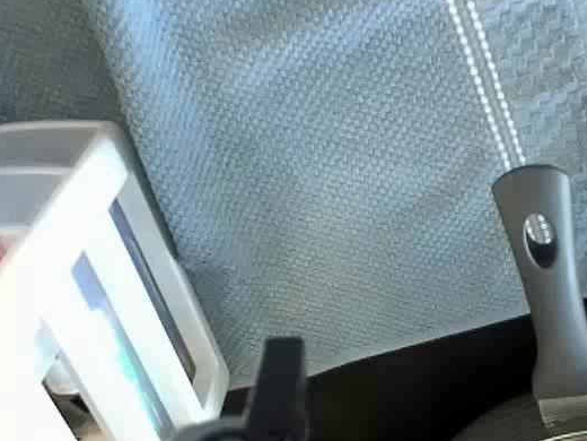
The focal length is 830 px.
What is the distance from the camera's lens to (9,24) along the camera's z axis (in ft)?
1.464

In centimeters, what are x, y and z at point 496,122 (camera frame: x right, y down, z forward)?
(10.8, -5.2, 43.6)

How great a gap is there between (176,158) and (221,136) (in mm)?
28

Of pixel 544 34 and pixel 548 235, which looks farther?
pixel 544 34

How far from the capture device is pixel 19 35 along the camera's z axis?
44.9 cm

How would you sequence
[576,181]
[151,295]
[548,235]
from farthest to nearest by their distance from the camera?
[151,295] > [576,181] > [548,235]

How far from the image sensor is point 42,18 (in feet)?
1.453

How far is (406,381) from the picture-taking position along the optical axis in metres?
0.547

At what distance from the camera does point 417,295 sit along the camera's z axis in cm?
50.2

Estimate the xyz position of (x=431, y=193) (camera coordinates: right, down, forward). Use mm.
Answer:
(78, -15, 463)

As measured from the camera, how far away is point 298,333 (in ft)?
1.728

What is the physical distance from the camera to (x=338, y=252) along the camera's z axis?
49.1cm

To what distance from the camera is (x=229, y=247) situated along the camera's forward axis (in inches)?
19.42

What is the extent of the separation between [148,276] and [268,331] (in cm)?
8.9

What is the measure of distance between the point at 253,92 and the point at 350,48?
0.056 metres

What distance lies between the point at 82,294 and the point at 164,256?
0.294 feet

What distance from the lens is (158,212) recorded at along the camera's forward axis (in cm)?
49.1

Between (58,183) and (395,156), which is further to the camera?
(395,156)

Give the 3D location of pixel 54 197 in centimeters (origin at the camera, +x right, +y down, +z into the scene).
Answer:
(-10.8, -1.0, 39.4)

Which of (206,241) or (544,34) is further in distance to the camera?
(206,241)

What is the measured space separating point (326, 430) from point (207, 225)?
0.621 ft

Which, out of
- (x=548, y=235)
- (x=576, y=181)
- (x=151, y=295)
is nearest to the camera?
(x=548, y=235)

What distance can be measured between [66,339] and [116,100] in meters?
0.140
